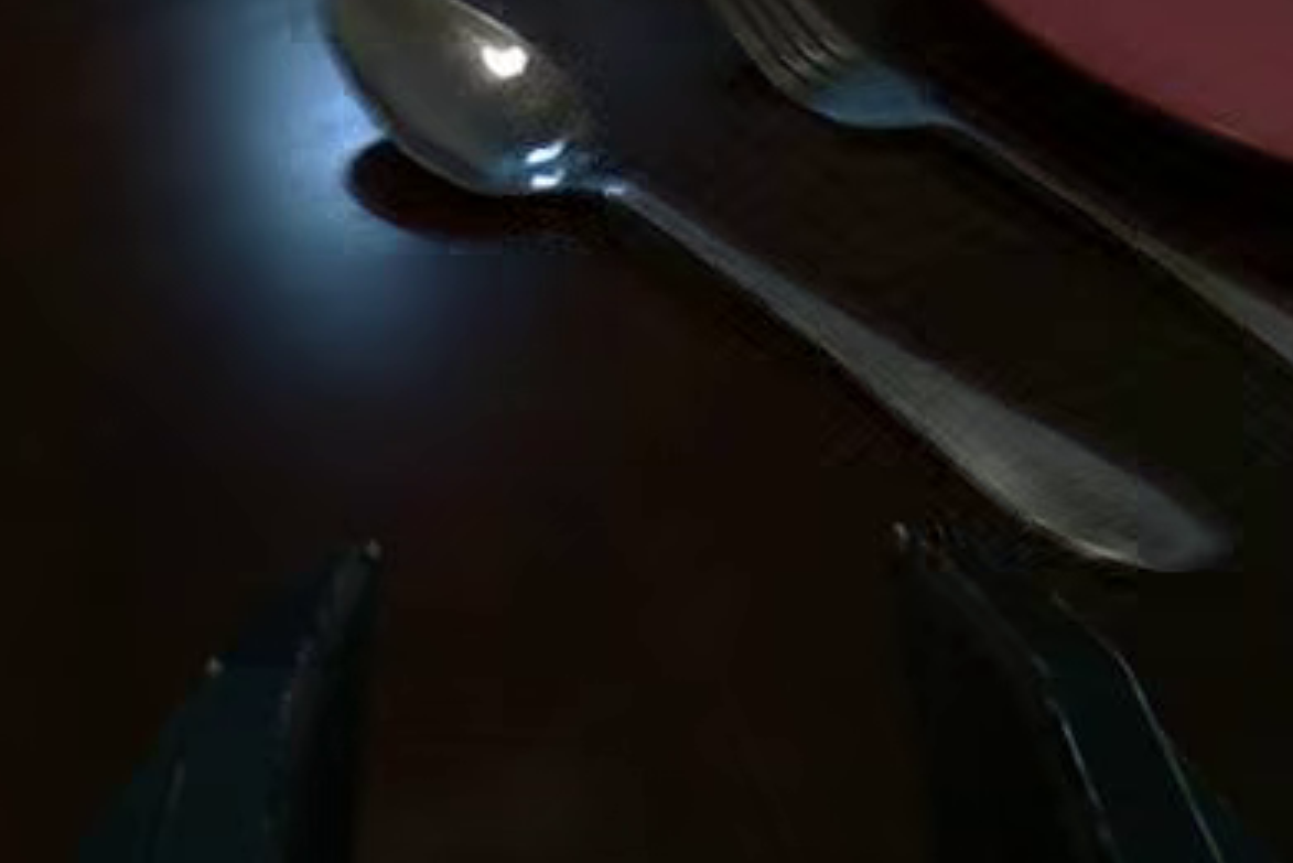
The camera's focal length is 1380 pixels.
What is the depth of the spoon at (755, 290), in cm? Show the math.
Actual span ≈ 18.6 cm
Edge pixels: (325, 3), (1175, 570)
Apparent span = √((1175 − 325)² + (570 − 3)²) = 1022 px
Depth = focal length × actual span / apparent span = 1380 × 18.6 / 1022 = 25.1 cm
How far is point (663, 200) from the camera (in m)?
0.260
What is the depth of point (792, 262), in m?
0.247
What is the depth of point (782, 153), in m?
0.271
